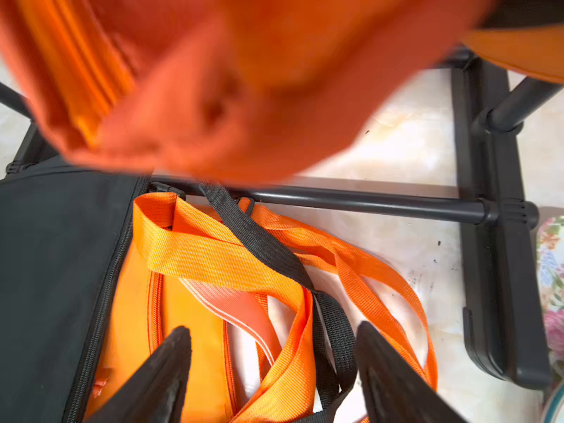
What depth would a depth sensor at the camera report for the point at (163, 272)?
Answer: 0.208m
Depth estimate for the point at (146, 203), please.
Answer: 0.220m
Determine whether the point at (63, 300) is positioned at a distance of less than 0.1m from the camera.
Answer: No
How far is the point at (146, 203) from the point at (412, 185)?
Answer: 0.268m
